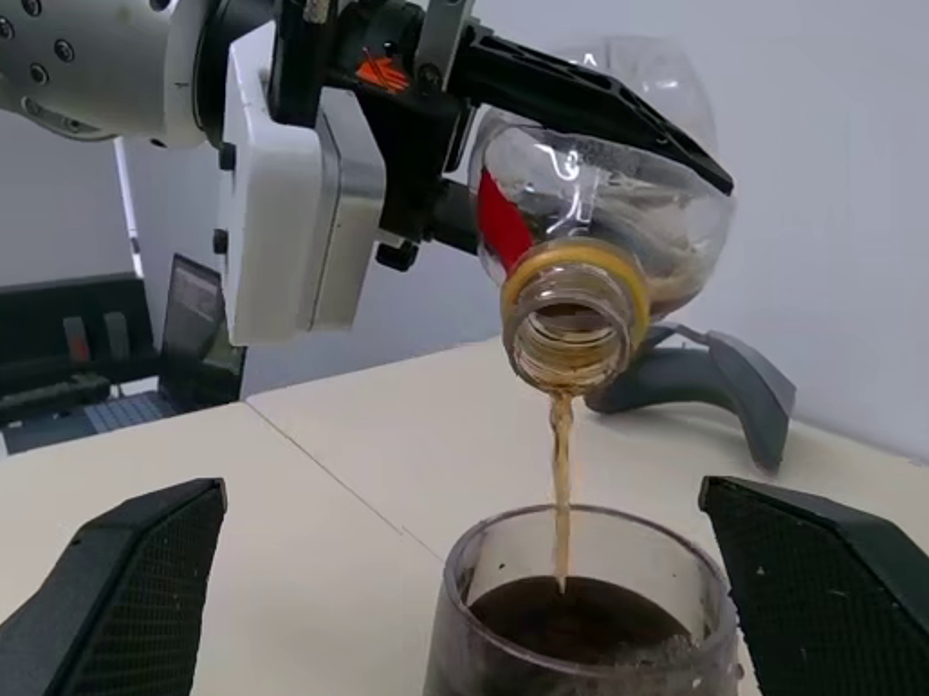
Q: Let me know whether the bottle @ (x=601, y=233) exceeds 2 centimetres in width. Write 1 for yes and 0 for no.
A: 1
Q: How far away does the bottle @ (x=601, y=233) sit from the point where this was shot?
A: 6 inches.
